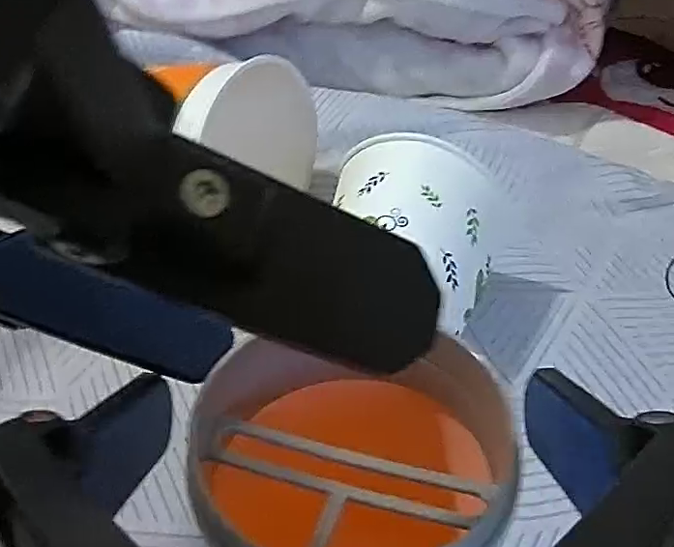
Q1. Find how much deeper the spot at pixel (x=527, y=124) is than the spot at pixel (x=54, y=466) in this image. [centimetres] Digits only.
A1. 32.2

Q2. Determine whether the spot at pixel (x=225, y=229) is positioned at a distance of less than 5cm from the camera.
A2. No.

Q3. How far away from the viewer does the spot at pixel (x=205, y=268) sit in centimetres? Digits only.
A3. 7.3

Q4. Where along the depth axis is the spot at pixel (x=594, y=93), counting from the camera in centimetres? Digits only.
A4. 45.6

